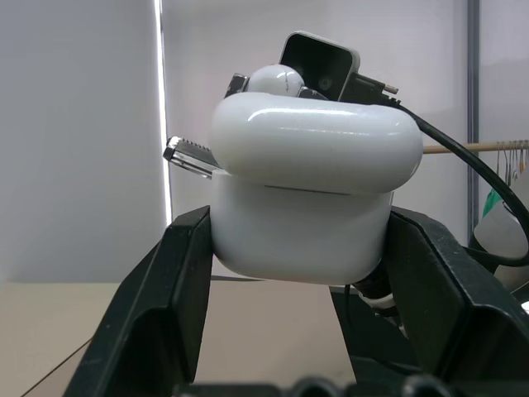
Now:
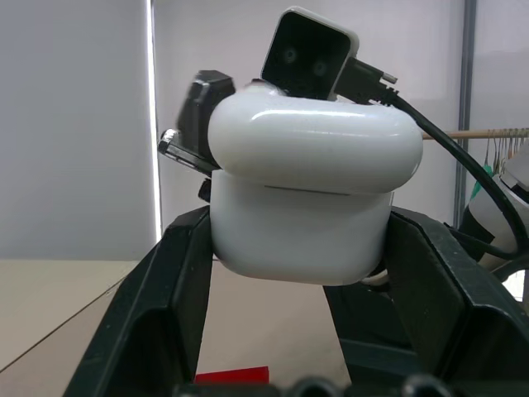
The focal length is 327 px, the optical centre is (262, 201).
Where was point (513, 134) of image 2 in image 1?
[523, 145]
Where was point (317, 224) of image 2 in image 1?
moved
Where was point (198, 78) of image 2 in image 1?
moved
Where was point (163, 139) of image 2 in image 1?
moved
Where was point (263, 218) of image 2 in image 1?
moved
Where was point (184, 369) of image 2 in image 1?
on the gripper
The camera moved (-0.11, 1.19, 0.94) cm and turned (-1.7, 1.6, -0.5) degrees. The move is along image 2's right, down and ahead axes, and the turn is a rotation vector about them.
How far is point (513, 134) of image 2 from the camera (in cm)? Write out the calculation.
In image 1: (523, 145)
Lens distortion: too large to triangulate
Depth by eye ≈ 67.5 cm
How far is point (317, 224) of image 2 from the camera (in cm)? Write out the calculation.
In image 1: it moved, so can't triangulate
Depth by eye ≈ 8.5 cm
